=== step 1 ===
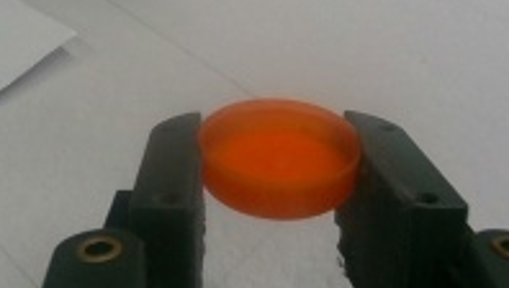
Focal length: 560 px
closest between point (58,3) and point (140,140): point (140,140)
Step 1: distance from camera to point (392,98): 19.6 centimetres
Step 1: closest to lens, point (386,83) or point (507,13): point (386,83)
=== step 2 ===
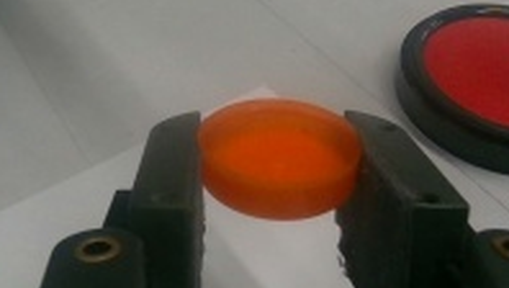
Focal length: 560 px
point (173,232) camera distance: 6.2 centimetres
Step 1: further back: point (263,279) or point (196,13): point (196,13)
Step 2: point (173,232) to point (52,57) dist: 15.3 centimetres
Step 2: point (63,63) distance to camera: 19.3 centimetres
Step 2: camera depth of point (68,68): 19.2 centimetres
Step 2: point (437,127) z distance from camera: 17.0 centimetres
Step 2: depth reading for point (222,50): 20.0 centimetres
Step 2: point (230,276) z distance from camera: 14.3 centimetres
